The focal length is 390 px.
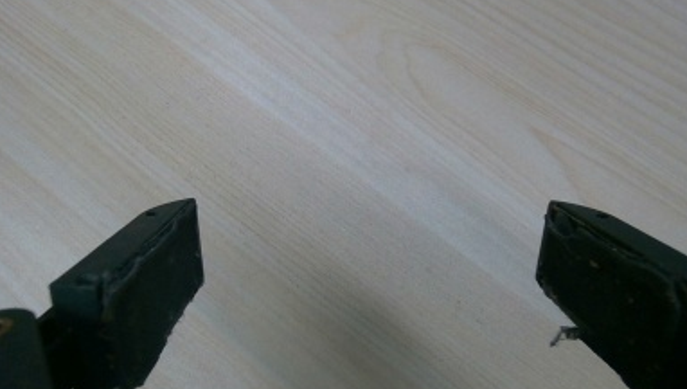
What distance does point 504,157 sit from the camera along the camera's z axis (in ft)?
0.566

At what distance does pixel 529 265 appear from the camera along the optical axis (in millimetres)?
158

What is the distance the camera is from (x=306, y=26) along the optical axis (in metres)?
0.186

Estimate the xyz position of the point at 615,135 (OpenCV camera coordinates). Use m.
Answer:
(0.125, -0.027, 0.181)

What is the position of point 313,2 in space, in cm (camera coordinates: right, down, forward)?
(-1.5, -9.4, 19.0)

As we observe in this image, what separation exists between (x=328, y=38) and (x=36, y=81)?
12.9cm

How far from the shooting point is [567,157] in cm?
17.5

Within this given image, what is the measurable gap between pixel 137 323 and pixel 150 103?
0.126 metres

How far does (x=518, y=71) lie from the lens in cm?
18.8

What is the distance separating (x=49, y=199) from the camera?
0.150 meters

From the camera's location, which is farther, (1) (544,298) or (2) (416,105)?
(2) (416,105)

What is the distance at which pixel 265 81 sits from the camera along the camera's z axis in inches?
6.85

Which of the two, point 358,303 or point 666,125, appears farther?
point 666,125

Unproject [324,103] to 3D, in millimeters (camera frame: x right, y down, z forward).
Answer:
(-8, -40, 173)

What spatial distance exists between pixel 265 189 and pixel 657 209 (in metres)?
0.168

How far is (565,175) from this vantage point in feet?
0.565

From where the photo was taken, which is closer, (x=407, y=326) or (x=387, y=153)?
(x=407, y=326)

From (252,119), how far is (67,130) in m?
0.076

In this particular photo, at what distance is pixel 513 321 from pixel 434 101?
3.85 inches

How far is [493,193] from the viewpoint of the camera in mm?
167

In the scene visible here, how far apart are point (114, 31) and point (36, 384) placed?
0.574 ft
